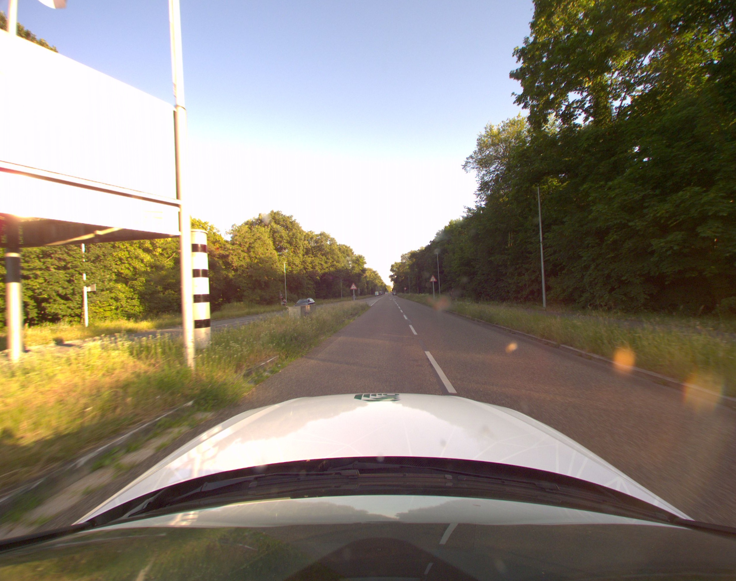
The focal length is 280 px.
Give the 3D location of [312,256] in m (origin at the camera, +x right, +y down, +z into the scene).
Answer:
(-15.45, -8.10, 69.70)

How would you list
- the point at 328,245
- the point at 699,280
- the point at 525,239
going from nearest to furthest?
1. the point at 699,280
2. the point at 525,239
3. the point at 328,245

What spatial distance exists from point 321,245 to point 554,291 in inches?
2532

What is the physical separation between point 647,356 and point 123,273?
1540 inches

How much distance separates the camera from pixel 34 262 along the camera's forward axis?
1709 cm

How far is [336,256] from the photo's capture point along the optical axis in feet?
243

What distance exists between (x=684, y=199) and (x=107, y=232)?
16598 mm

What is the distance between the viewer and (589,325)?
22.6 feet

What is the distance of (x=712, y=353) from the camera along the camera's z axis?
412cm

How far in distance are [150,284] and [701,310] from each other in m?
37.1

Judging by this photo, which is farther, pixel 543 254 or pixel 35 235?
pixel 543 254

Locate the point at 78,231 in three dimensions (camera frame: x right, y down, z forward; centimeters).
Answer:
(-520, -101, 486)

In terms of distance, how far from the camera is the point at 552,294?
1701 centimetres

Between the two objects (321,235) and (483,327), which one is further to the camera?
(321,235)

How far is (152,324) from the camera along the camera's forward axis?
66.4 feet

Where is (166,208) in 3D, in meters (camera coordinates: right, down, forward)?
(-3.32, -1.27, 4.41)

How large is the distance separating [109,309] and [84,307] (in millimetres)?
1430

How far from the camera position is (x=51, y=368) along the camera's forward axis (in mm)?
4221

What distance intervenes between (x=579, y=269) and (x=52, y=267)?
32603 mm

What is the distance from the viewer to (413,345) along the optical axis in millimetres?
7932

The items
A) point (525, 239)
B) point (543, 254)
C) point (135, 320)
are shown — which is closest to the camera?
point (543, 254)

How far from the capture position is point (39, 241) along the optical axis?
494cm

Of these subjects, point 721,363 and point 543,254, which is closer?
point 721,363
